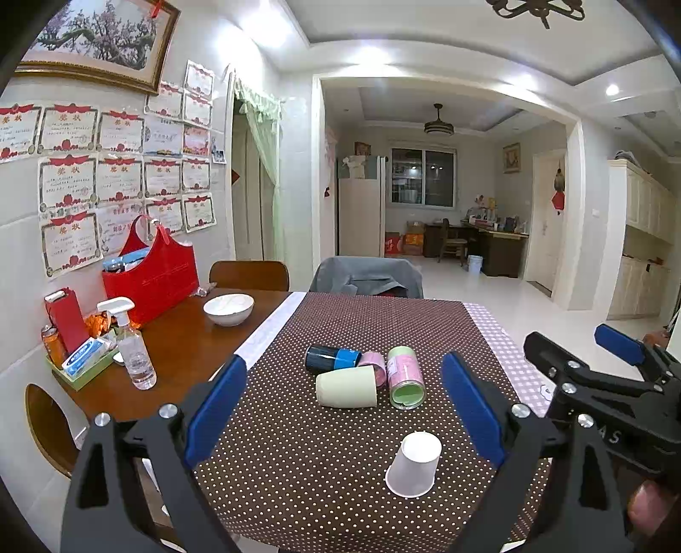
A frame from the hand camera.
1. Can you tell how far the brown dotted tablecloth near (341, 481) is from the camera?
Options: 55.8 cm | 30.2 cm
30.2 cm
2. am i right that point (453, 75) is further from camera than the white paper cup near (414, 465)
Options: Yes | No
Yes
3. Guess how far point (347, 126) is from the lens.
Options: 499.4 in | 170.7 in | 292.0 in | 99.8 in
170.7 in
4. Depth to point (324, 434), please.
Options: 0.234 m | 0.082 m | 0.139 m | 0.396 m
0.396 m
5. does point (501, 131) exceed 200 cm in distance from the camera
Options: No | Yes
Yes
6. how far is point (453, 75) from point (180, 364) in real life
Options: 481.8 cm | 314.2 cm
314.2 cm
